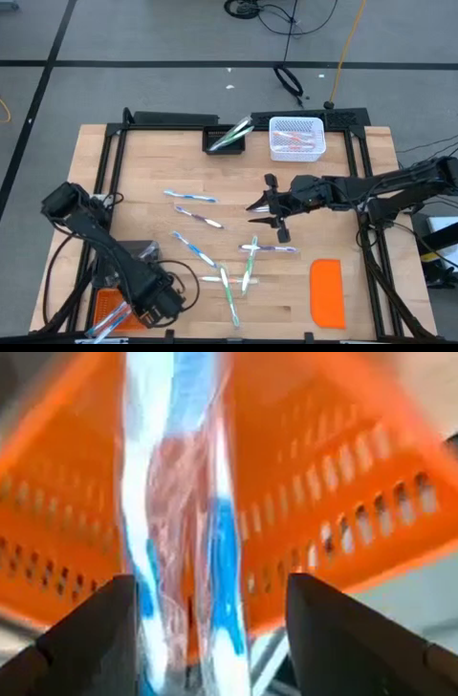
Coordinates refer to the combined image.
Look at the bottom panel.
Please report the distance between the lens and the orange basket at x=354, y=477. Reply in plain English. Roughly 188 mm from the viewpoint.
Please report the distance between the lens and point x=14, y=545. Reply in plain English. Roughly 202 mm from the viewpoint.
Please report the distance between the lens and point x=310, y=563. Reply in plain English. Roughly 190 mm from the viewpoint.
